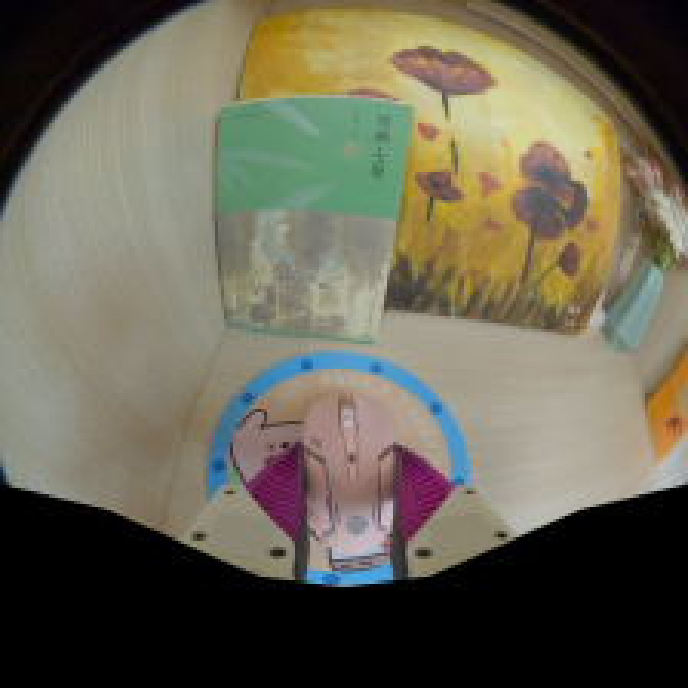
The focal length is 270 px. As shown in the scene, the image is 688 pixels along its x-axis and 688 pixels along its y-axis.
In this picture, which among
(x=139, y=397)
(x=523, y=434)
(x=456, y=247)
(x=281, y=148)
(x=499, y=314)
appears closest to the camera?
(x=139, y=397)

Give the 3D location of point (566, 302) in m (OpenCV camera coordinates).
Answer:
(0.304, -0.055, 0.268)

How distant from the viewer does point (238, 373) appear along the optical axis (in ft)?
0.82

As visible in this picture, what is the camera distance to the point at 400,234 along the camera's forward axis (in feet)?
0.83

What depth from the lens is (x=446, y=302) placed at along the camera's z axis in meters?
0.29

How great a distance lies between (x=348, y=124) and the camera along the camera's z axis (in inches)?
6.26

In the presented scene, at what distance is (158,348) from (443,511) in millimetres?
204

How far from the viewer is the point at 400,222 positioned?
0.809 feet

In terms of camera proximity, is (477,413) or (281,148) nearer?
(281,148)

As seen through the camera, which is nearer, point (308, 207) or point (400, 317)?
point (308, 207)

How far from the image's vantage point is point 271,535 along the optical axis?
0.07 metres

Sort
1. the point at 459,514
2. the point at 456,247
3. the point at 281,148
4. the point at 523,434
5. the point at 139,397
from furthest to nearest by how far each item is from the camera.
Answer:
1. the point at 456,247
2. the point at 523,434
3. the point at 281,148
4. the point at 139,397
5. the point at 459,514

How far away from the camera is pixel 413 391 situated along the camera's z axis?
0.791 feet

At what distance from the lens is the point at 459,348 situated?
28.1cm

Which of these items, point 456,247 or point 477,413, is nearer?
point 477,413

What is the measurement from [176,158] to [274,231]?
4.56 inches

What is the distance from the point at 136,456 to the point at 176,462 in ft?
0.19

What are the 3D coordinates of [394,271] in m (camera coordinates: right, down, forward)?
(0.054, -0.076, 0.279)

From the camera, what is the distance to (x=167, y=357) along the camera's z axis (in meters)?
0.18

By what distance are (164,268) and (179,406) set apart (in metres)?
0.12

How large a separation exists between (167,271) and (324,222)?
0.13m

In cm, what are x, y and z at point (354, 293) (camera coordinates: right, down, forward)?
(1.0, -4.7, 25.1)

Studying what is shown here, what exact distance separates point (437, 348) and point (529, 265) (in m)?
0.15
